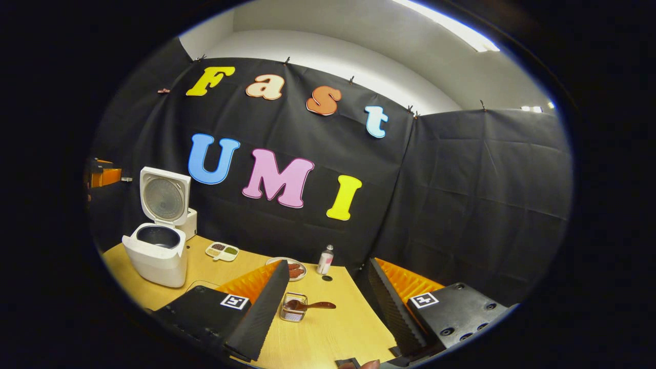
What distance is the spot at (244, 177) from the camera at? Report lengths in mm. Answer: 860 millimeters
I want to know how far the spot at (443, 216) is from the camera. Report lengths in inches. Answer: 30 inches
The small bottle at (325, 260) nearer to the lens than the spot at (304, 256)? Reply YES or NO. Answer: YES
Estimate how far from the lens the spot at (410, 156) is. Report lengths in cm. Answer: 116 centimeters
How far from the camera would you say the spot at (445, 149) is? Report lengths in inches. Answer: 35 inches
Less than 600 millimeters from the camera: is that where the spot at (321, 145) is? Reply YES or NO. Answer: NO
